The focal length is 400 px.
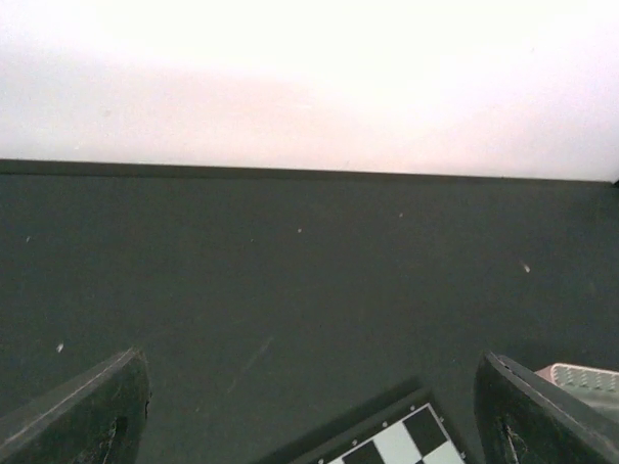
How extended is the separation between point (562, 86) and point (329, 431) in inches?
19.56

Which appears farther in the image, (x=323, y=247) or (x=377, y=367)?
(x=323, y=247)

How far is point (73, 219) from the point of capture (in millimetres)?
388

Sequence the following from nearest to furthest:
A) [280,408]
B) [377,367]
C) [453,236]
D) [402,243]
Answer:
1. [280,408]
2. [377,367]
3. [402,243]
4. [453,236]

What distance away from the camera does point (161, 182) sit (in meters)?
0.442

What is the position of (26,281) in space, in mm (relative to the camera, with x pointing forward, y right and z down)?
(342, -245, 43)

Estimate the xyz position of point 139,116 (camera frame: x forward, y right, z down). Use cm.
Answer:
(41.7, -17.7, -12.1)

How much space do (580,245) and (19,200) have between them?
2.284ft

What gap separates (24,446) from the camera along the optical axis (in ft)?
0.184

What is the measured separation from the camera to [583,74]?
19.48 inches

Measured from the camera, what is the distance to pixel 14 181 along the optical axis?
0.397 m

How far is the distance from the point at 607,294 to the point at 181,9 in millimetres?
600

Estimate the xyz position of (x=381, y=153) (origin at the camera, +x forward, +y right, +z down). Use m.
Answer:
(0.539, 0.096, -0.105)

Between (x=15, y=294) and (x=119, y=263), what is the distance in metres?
0.083

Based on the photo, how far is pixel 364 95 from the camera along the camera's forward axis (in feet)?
1.493

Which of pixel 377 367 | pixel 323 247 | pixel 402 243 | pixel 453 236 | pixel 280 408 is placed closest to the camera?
pixel 280 408

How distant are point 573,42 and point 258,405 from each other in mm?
511

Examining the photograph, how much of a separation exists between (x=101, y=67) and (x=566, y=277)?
0.590 metres

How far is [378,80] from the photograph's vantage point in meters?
0.442

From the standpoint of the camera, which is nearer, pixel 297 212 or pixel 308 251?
pixel 308 251

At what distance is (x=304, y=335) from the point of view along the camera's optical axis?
1.242 ft

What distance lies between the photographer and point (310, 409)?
340 millimetres

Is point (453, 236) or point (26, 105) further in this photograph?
point (453, 236)
